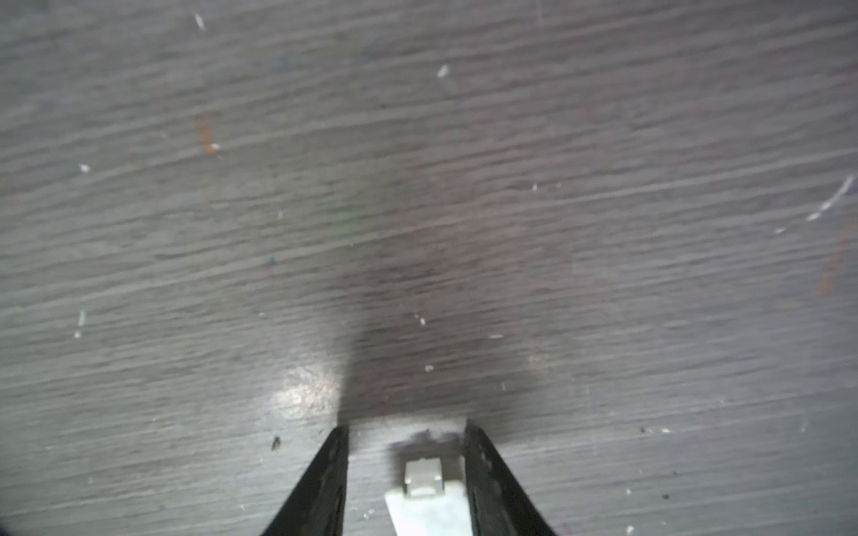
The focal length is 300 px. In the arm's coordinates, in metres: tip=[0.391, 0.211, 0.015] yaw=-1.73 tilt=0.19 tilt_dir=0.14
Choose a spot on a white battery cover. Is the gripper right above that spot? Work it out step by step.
White battery cover: pixel (429, 506)
Where the gripper would land: (407, 435)
Error right in the image: about 0.008 m
Error up in the image: about -0.024 m
Image right, in the arm's axes = (cos(yaw), sin(yaw)) = (cos(-1.73), sin(-1.73)) = (-0.159, -0.987)
Image up, in the arm's axes = (-sin(yaw), cos(yaw)) = (0.987, -0.159)
Move = error right * image right + error up * image up = 0.008 * (-0.159, -0.987) + (-0.024) * (0.987, -0.159) = (-0.025, -0.004) m
New position = tip + move = (0.391, 0.211) + (-0.025, -0.004) = (0.366, 0.207) m
Distance to move = sqrt((-0.025)^2 + (-0.004)^2) = 0.025 m
Lined up (within 0.02 m)? 0.025 >= 0.02, so no
